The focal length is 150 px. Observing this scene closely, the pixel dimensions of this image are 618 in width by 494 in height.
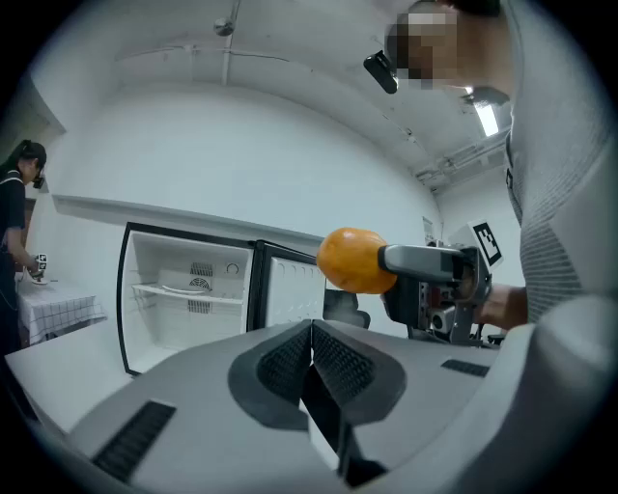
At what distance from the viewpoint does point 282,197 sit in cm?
106.7

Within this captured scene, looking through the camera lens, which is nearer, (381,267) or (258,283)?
(381,267)

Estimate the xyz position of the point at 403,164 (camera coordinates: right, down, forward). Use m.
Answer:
(1.515, -1.344, 1.949)

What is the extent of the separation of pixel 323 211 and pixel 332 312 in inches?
30.84

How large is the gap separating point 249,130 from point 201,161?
1.659ft

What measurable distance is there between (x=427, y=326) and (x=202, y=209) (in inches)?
45.86

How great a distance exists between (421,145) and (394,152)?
411 millimetres

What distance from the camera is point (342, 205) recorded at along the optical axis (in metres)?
1.287

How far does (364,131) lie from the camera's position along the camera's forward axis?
155.4cm

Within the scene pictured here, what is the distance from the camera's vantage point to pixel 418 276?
0.372 feet

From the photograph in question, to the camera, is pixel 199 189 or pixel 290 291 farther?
pixel 199 189

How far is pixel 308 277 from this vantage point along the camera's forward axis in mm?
543

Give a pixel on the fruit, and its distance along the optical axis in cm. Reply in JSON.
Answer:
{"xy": [354, 260], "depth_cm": 13.8}

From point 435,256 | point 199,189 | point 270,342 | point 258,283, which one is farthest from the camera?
point 199,189

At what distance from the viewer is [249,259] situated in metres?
0.390

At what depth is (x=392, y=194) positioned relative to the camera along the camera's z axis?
5.429ft

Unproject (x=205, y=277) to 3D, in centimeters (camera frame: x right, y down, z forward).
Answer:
(-40.7, 11.9, 49.0)

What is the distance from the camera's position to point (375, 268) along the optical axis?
0.134m
